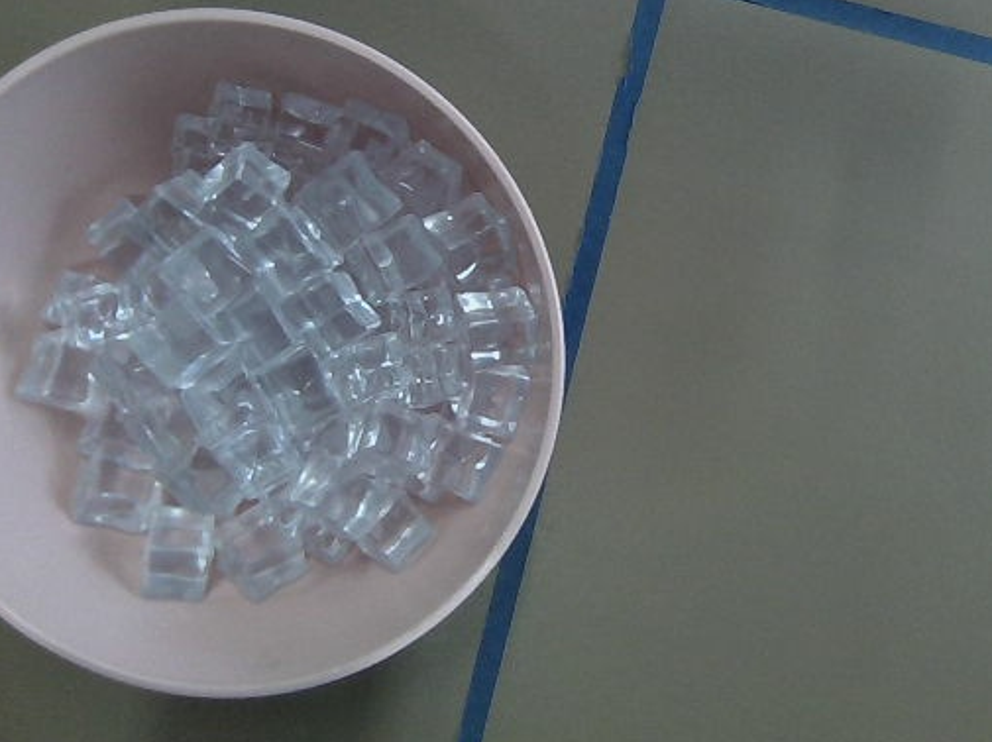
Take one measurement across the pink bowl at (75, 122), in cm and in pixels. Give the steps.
Actual size ~ 20.0 cm
Opposite edges: (273, 16), (273, 691)
Apparent size = 691 - 16 = 675 px
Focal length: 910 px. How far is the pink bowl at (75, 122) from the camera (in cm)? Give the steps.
Depth = focal length * actual size / apparent size = 910 * 20.0 / 675 = 27.0 cm
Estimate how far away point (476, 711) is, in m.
0.37
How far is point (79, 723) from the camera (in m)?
0.37
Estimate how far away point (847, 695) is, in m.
0.38
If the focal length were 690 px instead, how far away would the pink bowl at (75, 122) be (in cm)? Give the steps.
Depth = focal length * actual size / apparent size = 690 * 20.0 / 675 = 20.4 cm
